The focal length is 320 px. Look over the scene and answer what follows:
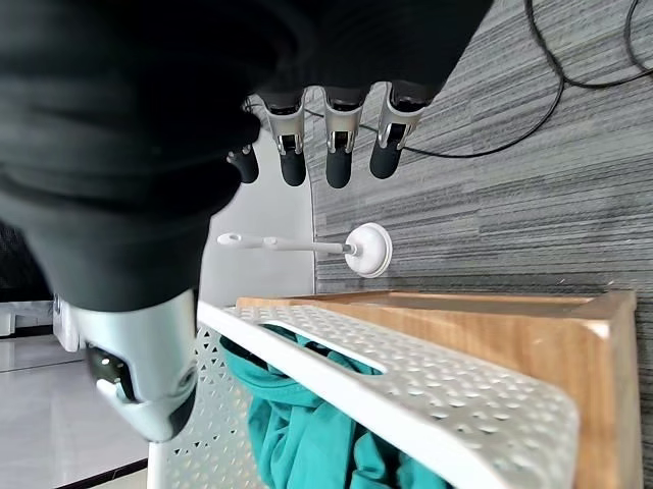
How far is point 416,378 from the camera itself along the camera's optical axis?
0.14m

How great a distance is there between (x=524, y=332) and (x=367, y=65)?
0.539 feet

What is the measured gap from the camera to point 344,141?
165 millimetres

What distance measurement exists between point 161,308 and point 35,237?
2.4 centimetres

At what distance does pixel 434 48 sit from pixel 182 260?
70 mm

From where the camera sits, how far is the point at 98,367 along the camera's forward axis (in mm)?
67

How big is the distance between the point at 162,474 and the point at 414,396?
22.5 cm

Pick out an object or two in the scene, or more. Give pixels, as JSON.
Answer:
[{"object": "white toilet brush", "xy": [307, 245]}]

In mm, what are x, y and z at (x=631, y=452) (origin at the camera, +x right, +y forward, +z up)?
(171, 168, -104)

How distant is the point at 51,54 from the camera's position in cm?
4.0

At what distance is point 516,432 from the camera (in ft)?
0.34

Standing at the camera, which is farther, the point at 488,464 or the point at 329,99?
the point at 329,99

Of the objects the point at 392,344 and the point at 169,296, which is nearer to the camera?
the point at 169,296

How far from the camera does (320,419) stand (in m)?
0.22

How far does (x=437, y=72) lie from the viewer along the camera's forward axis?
0.08 metres

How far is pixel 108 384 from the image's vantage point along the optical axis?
69 mm

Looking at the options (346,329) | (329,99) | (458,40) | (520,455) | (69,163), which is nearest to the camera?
(69,163)

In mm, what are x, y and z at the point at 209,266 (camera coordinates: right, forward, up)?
(-217, 690, -17)
